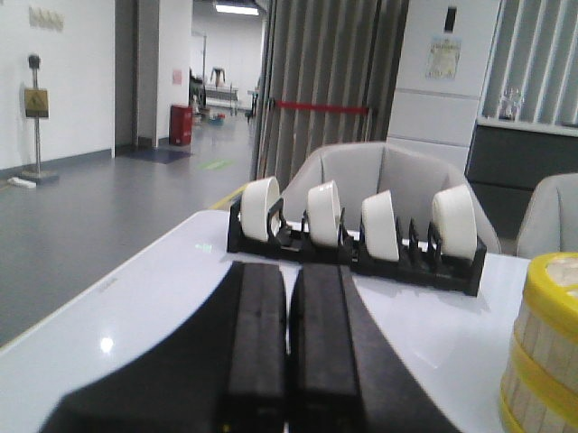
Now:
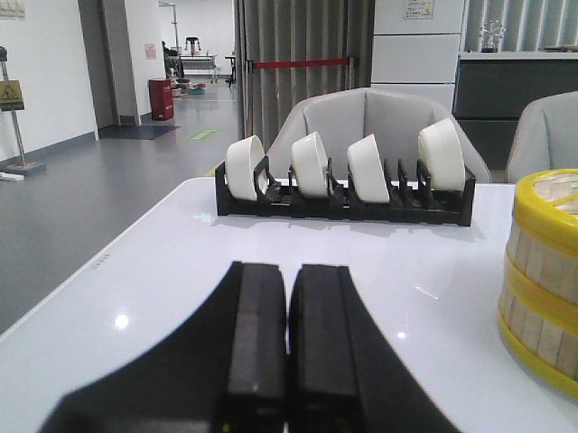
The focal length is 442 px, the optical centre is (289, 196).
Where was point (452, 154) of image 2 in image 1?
[465, 222]
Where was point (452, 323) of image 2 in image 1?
[452, 397]
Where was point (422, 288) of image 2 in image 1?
[424, 355]
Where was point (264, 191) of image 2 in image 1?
[275, 233]
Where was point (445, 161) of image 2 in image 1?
[458, 228]
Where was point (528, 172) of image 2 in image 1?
[540, 249]
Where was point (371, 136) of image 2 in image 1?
[387, 193]
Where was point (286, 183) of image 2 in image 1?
[298, 228]
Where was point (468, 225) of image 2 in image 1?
[474, 295]
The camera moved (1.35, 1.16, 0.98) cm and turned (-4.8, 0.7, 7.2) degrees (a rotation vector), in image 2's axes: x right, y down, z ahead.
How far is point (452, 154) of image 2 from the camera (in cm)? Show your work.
Same point in image 1: (465, 222)
Lens distortion: small
Corrected for the turn = (465, 222) rotated by (4.8, -0.7, -7.2) degrees = (458, 163)
Shift in y = 163 - 154 = 9 px, too small to triangulate
Depth: about 65.2 cm
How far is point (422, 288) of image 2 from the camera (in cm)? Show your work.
Same point in image 1: (424, 355)
Lens distortion: small
Corrected for the turn = (424, 355) rotated by (4.8, -0.7, -7.2) degrees = (431, 297)
Shift in x = 431 - 422 = 9 px, too small to triangulate
Depth: about 51.2 cm
